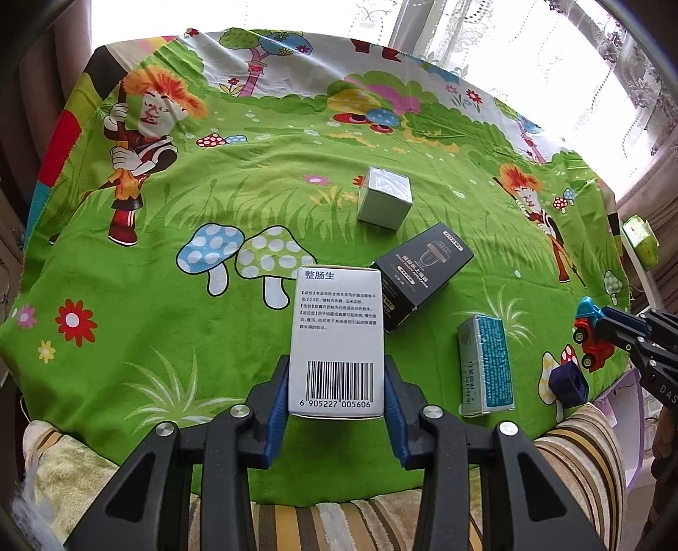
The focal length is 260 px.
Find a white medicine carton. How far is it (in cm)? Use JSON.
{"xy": [337, 329], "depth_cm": 11.0}
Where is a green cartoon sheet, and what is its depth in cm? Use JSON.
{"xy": [234, 136], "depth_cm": 26.7}
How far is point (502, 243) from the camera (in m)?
0.260
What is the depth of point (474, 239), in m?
0.250
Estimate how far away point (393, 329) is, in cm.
16.8
